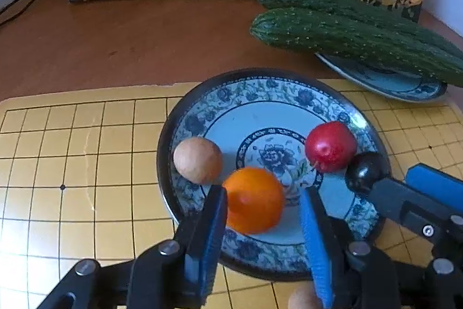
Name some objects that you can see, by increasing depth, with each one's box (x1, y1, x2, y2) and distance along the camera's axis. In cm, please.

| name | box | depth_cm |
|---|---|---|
| orange fruit | [222, 167, 285, 234] | 12.9 |
| brown round nut | [173, 137, 223, 185] | 14.2 |
| red radish | [305, 121, 357, 173] | 15.9 |
| blue floral plate | [157, 69, 387, 280] | 19.6 |
| blue floral plate | [316, 53, 447, 103] | 25.1 |

